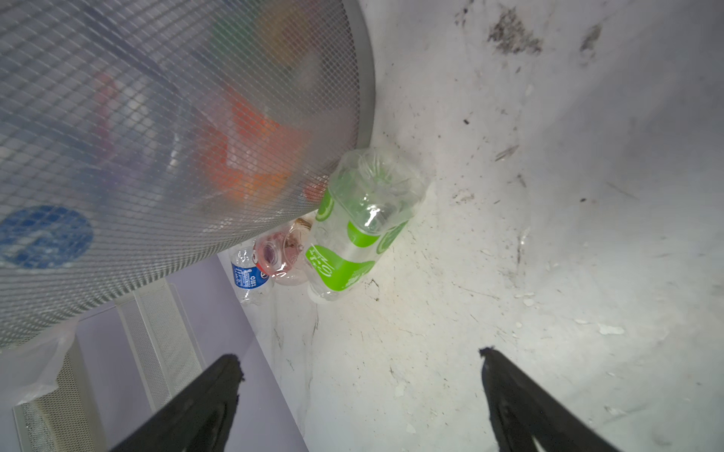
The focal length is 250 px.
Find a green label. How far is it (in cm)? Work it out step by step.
Position in the image: (360, 239)
Endpoints: (347, 230), (373, 243)
Size in pixels = √((373 - 347)² + (243 - 230)²) = 29 px
True size ≈ 1.9 cm
Depth = focal length × true size / size in pixels = 250 × 1.9 / 29 = 16.4 cm
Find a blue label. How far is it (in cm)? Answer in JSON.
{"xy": [250, 278], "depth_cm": 40.7}
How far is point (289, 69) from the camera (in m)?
0.146
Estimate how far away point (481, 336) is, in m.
0.187
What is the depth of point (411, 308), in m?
0.229
